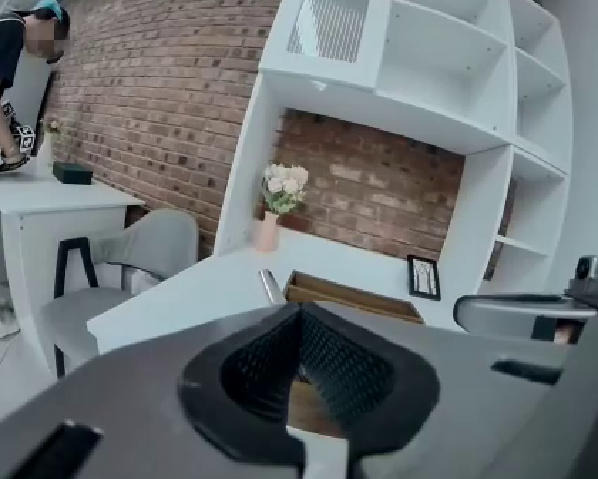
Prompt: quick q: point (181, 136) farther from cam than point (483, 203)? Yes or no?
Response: yes

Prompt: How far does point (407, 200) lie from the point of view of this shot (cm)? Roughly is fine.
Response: 76 centimetres

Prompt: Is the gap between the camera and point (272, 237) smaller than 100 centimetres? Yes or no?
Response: yes

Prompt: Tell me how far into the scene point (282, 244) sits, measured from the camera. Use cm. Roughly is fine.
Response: 78 centimetres

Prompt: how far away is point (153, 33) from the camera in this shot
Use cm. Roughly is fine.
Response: 71 centimetres

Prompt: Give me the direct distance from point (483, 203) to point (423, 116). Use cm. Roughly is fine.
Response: 31 centimetres

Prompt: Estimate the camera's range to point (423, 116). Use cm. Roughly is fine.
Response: 46 centimetres

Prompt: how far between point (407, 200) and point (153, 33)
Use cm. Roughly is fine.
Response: 157 centimetres

